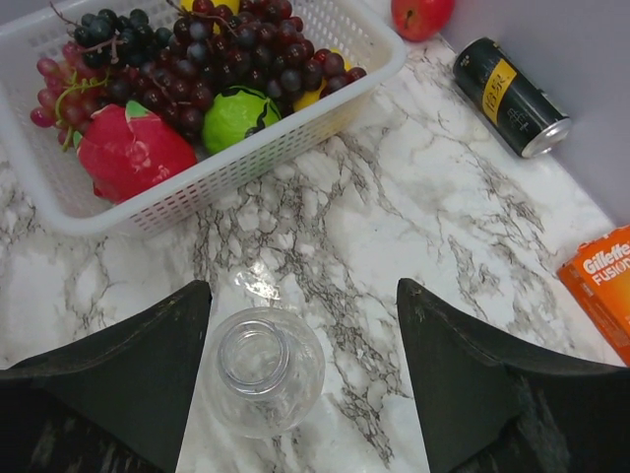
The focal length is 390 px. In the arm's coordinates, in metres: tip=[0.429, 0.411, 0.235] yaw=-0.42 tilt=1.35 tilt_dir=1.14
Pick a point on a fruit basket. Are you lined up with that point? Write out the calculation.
Fruit basket: pixel (51, 174)
Spot straight below the gripper: (301, 374)
Gap right in the image: about -0.210 m
Gap up in the image: about 0.146 m
Image right, in the arm's axes = (cos(yaw), sin(yaw)) = (cos(-0.42), sin(-0.42)) = (0.913, -0.408)
Image up, in the arm's axes = (-sin(yaw), cos(yaw)) = (0.408, 0.913)
Move = gap right * image right + gap up * image up = -0.210 * (0.913, -0.408) + 0.146 * (0.408, 0.913) = (-0.132, 0.219) m
Goal = tip + move = (0.429, 0.411) + (-0.132, 0.219) = (0.297, 0.630) m
Distance to move = sqrt((-0.132)^2 + 0.219^2) = 0.256 m
Lined up (within 0.02 m)? 0.256 >= 0.02, so no
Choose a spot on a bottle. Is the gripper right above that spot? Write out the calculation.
Bottle: pixel (266, 360)
Spot straight below the gripper: (301, 374)
Gap right in the image: about -0.014 m
Gap up in the image: about -0.024 m (measured parallel to the ground, though from here the point appears above the landing spot)
Image right, in the arm's axes = (cos(yaw), sin(yaw)) = (cos(-0.42), sin(-0.42)) = (0.913, -0.408)
Image up, in the arm's axes = (-sin(yaw), cos(yaw)) = (0.408, 0.913)
Move = gap right * image right + gap up * image up = -0.014 * (0.913, -0.408) + (-0.024) * (0.408, 0.913) = (-0.023, -0.016) m
Goal = tip + move = (0.429, 0.411) + (-0.023, -0.016) = (0.406, 0.395) m
Distance to move = sqrt((-0.023)^2 + (-0.016)^2) = 0.028 m
Lined up (within 0.02 m)? 0.028 >= 0.02, so no
